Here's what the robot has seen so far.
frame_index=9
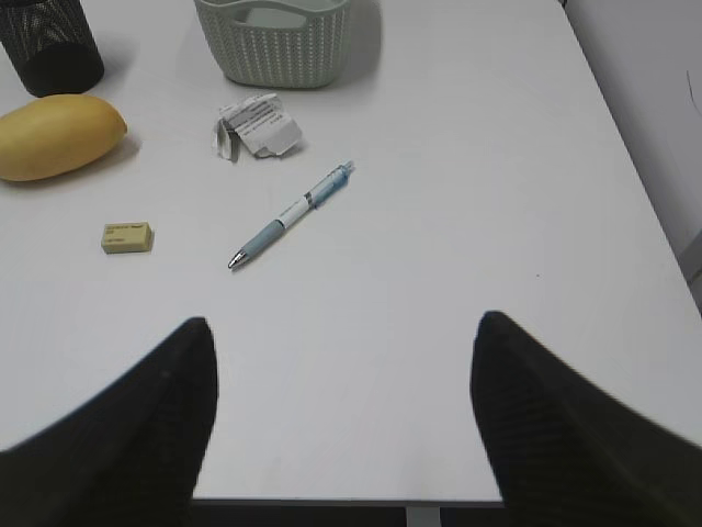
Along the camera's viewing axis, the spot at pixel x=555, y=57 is 23 in out.
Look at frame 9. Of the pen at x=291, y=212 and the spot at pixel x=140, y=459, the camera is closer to the spot at pixel x=140, y=459.
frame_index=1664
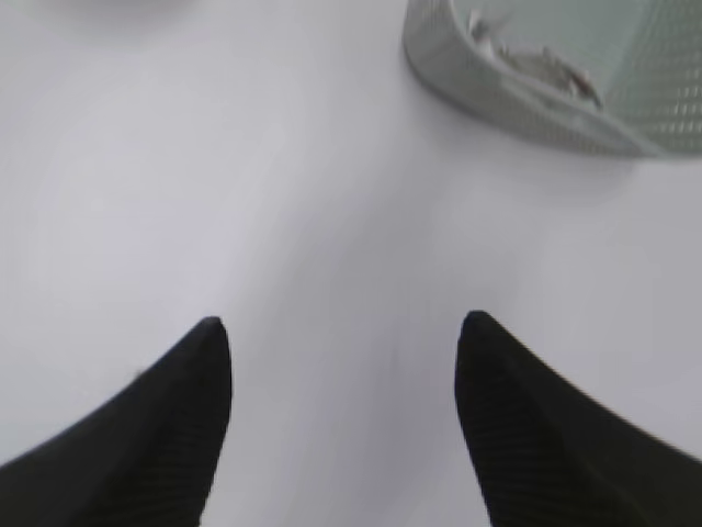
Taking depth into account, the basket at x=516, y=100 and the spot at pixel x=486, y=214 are 3 in apart.
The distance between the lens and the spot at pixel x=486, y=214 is 11 in.
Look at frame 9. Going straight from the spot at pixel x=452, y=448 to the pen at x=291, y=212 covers 8 in.
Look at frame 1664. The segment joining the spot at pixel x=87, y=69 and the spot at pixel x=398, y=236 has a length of 6 in.
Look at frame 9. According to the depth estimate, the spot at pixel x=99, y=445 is 3 in from the camera.
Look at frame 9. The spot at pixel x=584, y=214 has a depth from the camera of 17 in.
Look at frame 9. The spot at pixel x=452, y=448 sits 13 in from the camera.
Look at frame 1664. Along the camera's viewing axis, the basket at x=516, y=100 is 9 in out.
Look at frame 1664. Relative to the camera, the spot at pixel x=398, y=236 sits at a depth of 11 in.
